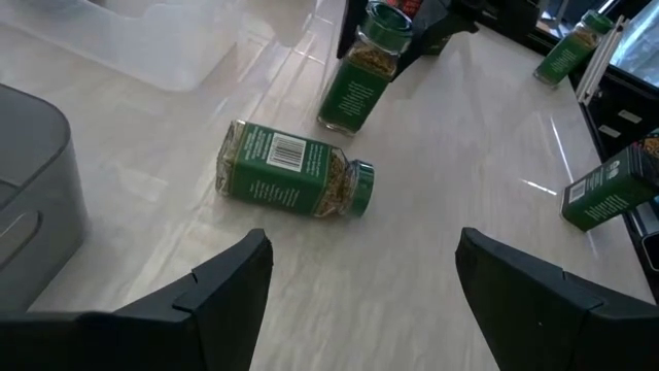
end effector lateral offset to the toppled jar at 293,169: Left 3.6cm.
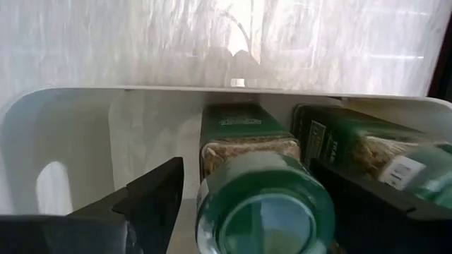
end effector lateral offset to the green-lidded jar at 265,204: Right 0.1cm.
